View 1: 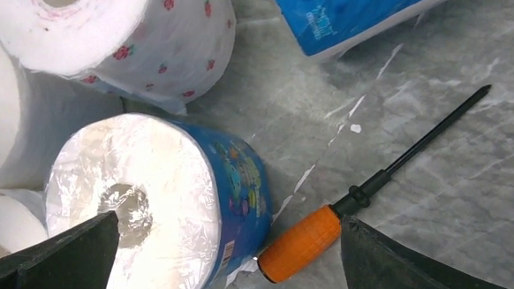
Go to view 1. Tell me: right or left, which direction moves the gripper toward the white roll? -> left
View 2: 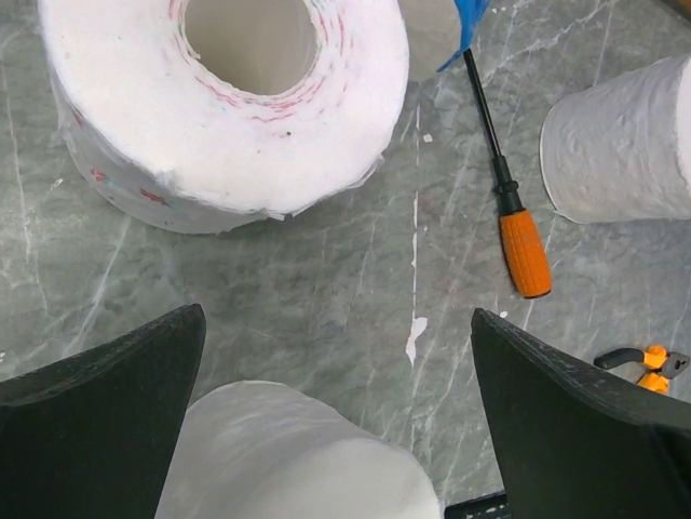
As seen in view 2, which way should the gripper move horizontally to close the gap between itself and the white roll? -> right
